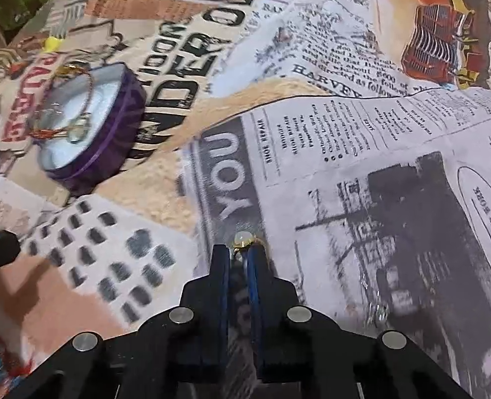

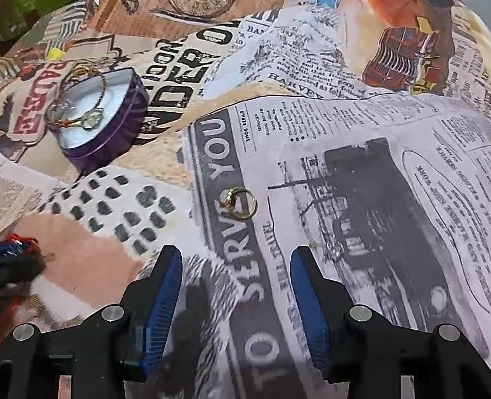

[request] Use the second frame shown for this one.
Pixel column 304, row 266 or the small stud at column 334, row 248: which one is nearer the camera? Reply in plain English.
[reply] It's pixel column 304, row 266.
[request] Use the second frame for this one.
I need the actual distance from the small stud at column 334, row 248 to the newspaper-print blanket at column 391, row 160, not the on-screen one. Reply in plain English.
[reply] It comes to 8.3 centimetres.
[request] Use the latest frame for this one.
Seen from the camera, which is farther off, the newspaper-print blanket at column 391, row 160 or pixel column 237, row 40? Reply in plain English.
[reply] My answer is pixel column 237, row 40.
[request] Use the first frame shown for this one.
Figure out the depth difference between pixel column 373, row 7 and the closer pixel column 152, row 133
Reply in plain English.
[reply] 4.9 centimetres farther.
